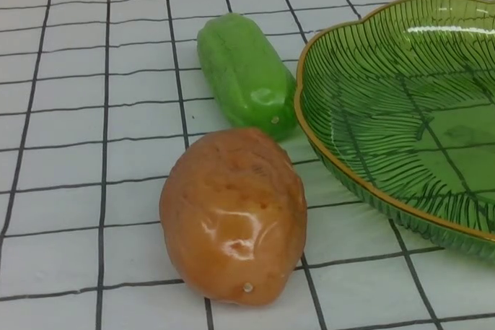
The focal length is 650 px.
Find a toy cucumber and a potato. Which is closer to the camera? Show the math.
Toy cucumber: pixel (247, 72), depth ≈ 36.4 cm
Potato: pixel (234, 197), depth ≈ 25.5 cm
Compare the depths: 25.5 < 36.4
Closer to the camera: potato
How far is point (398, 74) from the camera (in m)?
0.418
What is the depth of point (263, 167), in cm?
27.0
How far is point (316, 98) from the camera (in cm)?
36.9
